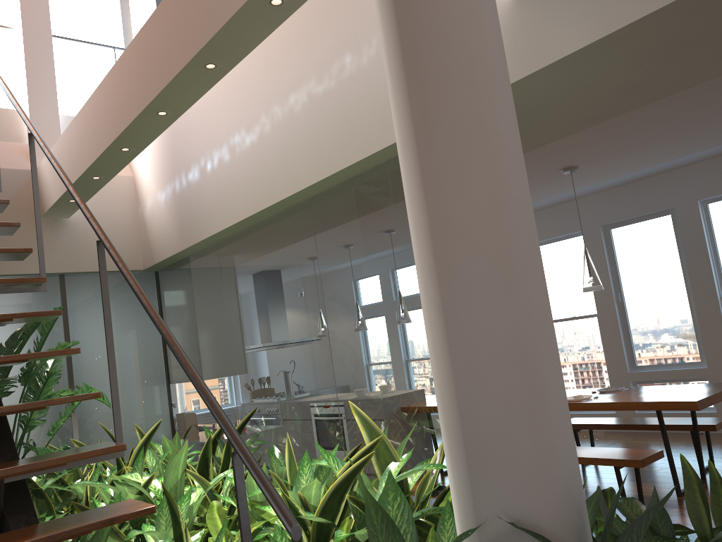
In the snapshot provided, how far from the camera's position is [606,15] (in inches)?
81.1

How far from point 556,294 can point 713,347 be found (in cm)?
192

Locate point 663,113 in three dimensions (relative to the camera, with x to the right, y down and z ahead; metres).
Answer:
(1.89, -0.98, 3.89)

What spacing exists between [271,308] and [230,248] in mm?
659

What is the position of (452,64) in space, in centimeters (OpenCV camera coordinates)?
(23, -52, 156)

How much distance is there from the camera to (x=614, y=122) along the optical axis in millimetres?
3921

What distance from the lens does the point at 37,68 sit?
201 inches

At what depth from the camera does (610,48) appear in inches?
85.3

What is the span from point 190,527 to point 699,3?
9.50 ft

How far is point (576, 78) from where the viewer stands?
240cm

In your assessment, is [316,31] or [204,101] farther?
[204,101]

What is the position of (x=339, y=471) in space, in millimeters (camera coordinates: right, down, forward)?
(-83, 768, 2404)

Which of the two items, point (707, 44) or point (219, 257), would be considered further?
point (219, 257)

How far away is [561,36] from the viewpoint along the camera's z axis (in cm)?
219

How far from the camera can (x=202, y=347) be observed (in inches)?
189

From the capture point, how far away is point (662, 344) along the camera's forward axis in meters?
6.75

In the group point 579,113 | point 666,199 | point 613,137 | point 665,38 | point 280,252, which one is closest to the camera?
point 665,38

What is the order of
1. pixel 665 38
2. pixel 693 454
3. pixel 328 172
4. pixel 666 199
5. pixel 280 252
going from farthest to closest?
1. pixel 666 199
2. pixel 693 454
3. pixel 280 252
4. pixel 328 172
5. pixel 665 38

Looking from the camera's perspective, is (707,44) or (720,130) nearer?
(707,44)

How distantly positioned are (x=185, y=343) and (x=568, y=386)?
481 cm

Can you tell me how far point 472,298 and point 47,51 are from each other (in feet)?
16.5

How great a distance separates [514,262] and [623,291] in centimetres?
614

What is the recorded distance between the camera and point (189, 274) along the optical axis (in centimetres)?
495
